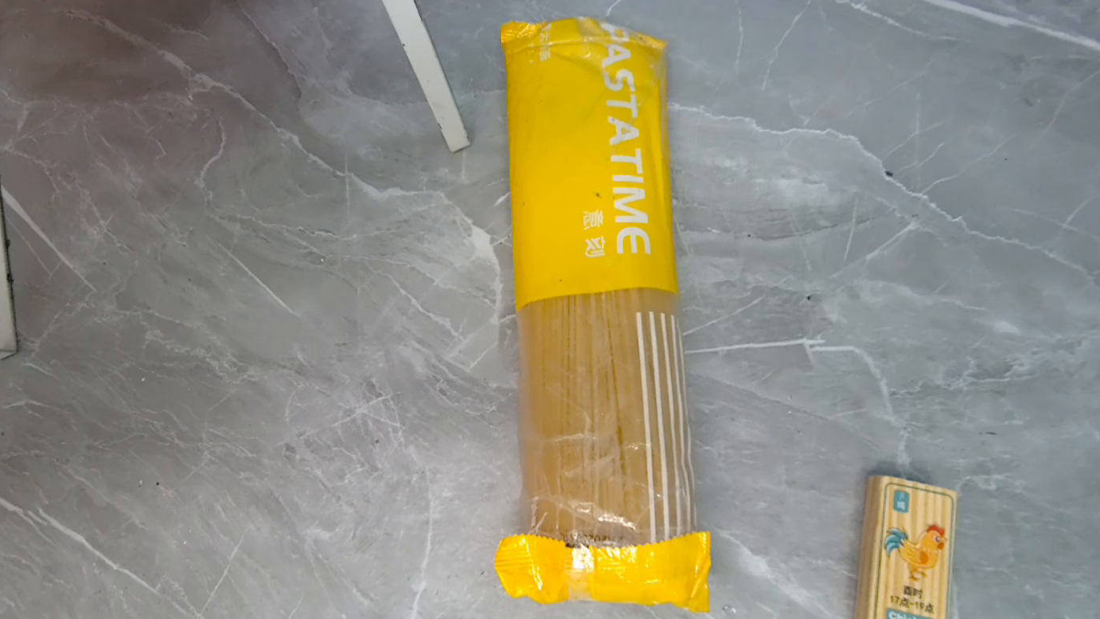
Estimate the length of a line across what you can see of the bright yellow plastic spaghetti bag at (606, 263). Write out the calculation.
True size ≈ 26.0 cm
Edges: (602, 601), (609, 24)
Size in the image = √((609 - 602)² + (601 - 24)²) = 577 px
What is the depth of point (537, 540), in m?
0.224
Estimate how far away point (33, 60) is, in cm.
35.7
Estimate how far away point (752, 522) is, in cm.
24.1
